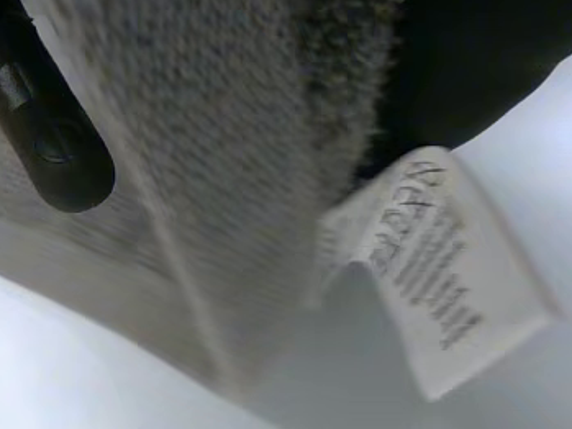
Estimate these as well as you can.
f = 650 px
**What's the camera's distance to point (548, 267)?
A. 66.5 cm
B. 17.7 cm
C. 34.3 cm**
B.

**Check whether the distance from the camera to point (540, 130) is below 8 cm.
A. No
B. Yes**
A.

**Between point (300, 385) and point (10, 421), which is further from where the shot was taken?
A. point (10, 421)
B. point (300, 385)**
A.

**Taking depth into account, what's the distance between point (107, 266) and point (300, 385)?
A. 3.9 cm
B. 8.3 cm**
B.

